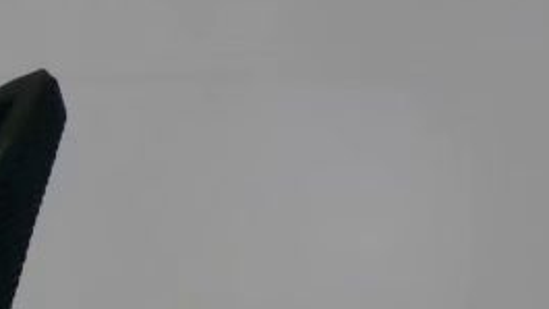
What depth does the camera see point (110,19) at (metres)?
It's roughly 0.368 metres from the lens.
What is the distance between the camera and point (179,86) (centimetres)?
Roughly 33.4 centimetres from the viewpoint.
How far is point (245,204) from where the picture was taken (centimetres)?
Its depth is about 28.5 centimetres.
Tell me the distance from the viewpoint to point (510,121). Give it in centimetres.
Point (510,121) sits about 33.0 centimetres away.
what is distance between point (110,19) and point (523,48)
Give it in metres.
It comes to 0.229 metres.
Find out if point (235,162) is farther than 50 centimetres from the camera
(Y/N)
N.
